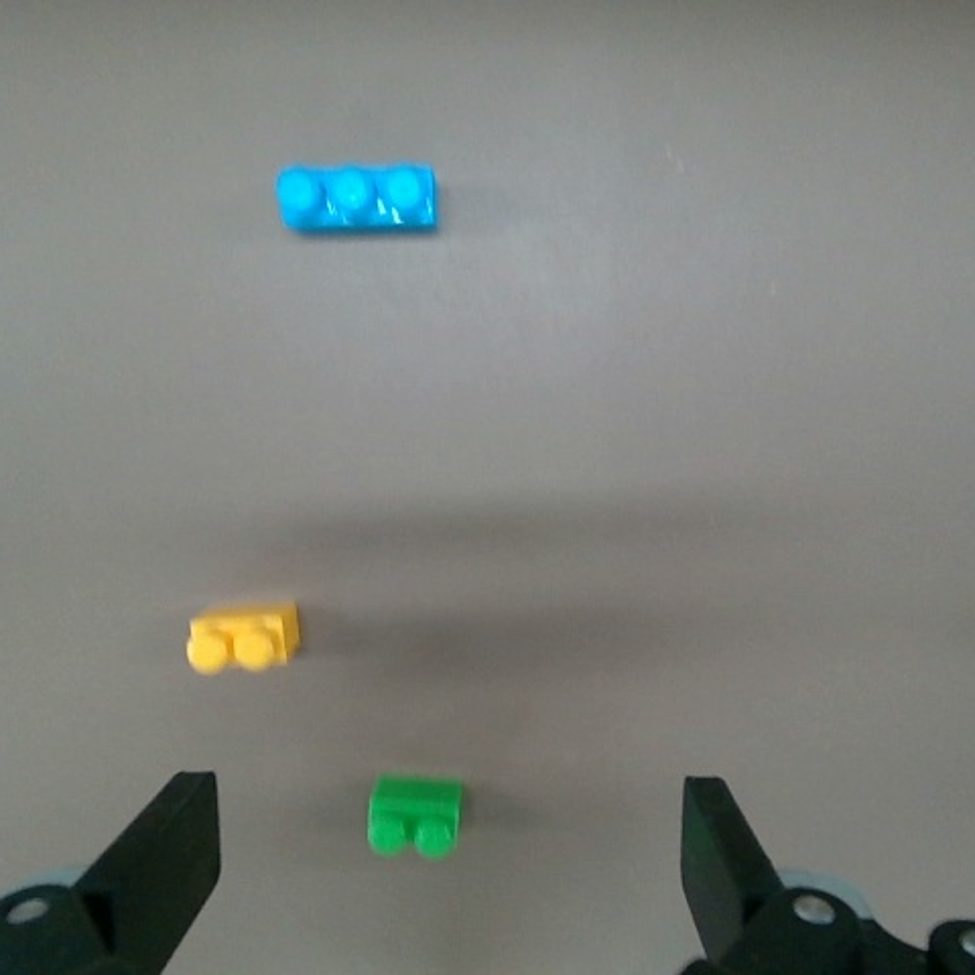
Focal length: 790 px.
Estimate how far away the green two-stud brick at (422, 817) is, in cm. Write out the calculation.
Physical span ≈ 6.5 cm
Edges: (369, 814), (460, 820)
Apparent span = √((460 - 369)² + (820 - 814)²) = 91 px
Distance = focal length · physical span / apparent span = 790 · 6.5 / 91 = 56.4 cm
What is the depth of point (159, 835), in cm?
12.4
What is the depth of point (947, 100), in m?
0.507
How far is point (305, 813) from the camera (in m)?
0.595
